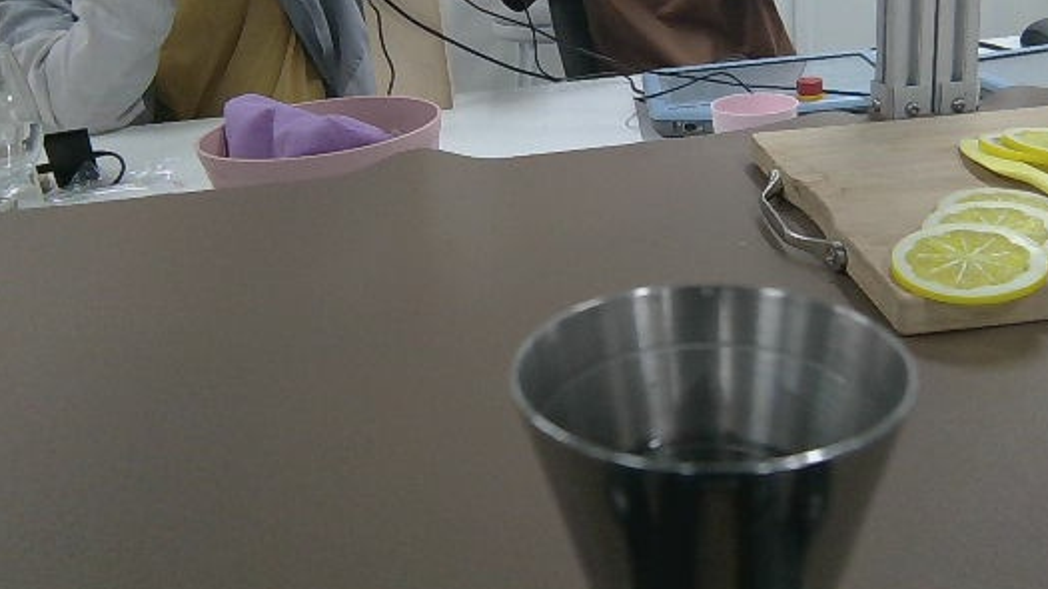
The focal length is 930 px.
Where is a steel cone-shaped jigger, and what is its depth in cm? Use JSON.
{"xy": [717, 426], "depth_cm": 20.0}
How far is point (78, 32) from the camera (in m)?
1.165
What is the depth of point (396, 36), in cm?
115.7
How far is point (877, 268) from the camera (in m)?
0.378
